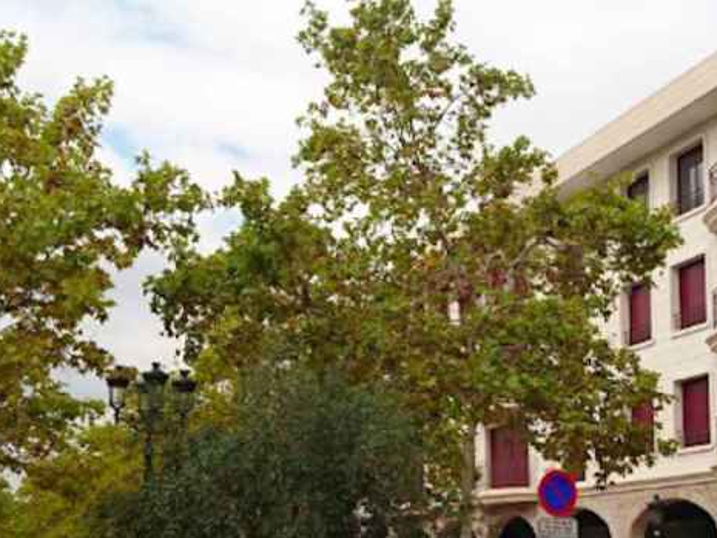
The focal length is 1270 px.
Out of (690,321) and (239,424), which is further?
(690,321)

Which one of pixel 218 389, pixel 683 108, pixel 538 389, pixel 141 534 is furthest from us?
pixel 218 389

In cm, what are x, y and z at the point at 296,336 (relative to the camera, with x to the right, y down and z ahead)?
(-94, 104, 1942)

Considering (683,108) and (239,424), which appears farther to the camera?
(683,108)

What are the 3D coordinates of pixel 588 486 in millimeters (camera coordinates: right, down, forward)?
(6154, 5823, 33541)

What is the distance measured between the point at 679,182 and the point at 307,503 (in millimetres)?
21373

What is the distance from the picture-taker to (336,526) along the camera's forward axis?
12.8 meters

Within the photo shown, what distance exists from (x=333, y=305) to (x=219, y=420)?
366 centimetres

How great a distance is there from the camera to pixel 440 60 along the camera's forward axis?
20.1 metres

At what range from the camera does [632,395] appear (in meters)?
19.9

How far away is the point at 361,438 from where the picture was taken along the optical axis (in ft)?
42.8

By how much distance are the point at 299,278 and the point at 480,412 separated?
3.43 meters

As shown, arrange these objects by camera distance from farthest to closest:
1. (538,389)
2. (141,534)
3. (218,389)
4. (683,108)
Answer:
(218,389) → (683,108) → (538,389) → (141,534)

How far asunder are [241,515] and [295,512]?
570mm

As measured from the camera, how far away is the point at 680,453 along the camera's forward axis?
30579 millimetres

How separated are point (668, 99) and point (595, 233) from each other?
1218cm

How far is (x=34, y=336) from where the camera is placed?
17.2 meters

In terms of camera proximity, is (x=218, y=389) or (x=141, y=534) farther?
(x=218, y=389)

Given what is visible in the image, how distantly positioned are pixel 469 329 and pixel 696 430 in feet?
43.3

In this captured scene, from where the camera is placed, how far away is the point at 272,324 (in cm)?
1993

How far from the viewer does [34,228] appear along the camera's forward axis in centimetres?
1491

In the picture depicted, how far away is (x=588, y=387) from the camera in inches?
767

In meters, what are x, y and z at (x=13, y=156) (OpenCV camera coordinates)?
(-4.37, -1.42, 16.34)
